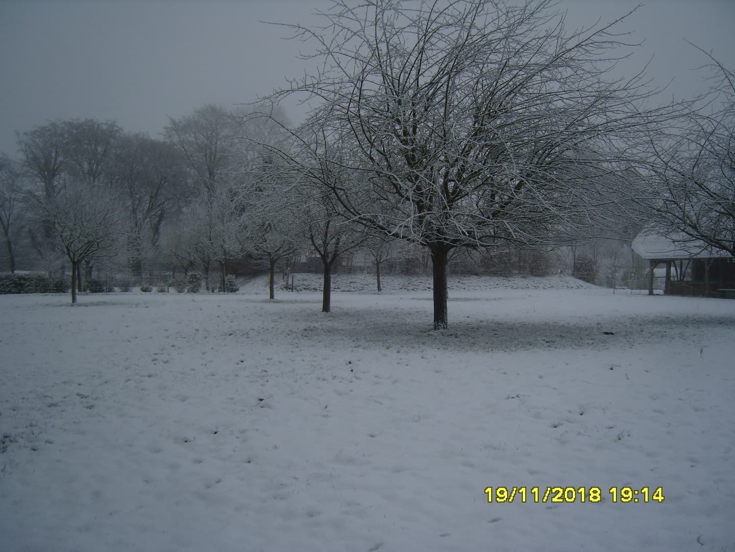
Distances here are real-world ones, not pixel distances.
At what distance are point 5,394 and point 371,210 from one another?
21.2 ft

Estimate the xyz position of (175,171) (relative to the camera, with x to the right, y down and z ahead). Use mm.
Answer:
(-15590, -8460, 31797)

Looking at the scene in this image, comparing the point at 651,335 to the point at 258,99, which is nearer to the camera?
the point at 258,99

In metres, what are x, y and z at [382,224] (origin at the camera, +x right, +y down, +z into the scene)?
(0.30, -1.01, 7.74)

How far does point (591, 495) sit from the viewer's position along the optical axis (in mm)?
2697

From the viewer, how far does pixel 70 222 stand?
15148mm

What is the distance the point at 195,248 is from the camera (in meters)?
24.5

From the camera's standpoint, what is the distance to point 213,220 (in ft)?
73.5

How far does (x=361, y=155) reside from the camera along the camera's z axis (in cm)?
780

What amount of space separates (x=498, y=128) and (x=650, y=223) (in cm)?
647

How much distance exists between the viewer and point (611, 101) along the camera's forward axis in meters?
7.01

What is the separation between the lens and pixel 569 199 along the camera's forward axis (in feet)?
22.7

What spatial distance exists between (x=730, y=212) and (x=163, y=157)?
34.1 m

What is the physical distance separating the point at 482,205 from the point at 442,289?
2.25 m

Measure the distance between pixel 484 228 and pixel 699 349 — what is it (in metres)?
4.16

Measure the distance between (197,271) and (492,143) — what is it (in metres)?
27.7

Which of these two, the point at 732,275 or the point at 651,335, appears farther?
the point at 732,275

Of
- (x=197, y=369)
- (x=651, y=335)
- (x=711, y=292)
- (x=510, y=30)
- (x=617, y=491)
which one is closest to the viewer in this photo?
(x=617, y=491)

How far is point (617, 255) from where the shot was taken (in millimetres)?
45188

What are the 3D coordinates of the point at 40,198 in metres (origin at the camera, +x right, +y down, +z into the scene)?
(-20.88, -4.92, 25.08)

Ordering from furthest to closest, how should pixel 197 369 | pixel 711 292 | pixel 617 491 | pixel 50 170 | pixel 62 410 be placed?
pixel 50 170 > pixel 711 292 > pixel 197 369 > pixel 62 410 > pixel 617 491

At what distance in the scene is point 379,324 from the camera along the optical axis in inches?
401

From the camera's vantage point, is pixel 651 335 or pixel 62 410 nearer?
pixel 62 410
